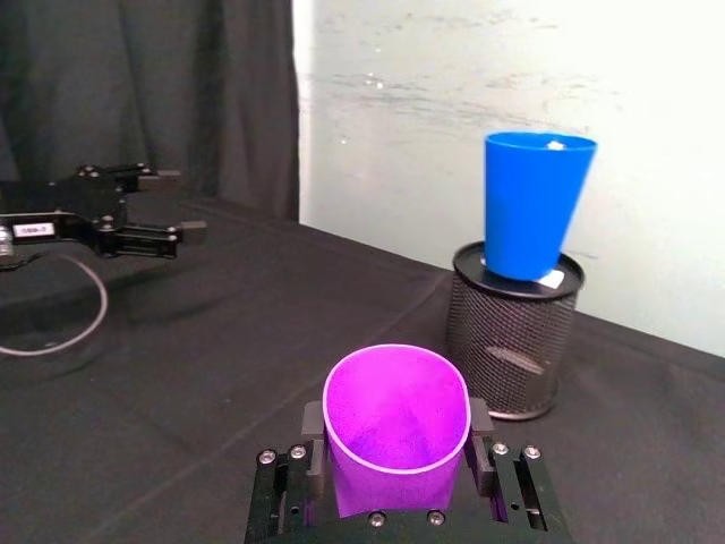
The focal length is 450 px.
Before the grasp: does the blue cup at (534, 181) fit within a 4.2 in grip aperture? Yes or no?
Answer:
yes
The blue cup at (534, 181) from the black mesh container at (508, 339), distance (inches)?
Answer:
It's about 3.8 in.
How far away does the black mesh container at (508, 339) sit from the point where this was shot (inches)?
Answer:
Approximately 10.8 in.
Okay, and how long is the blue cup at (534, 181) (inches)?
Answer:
3.7 in end to end.
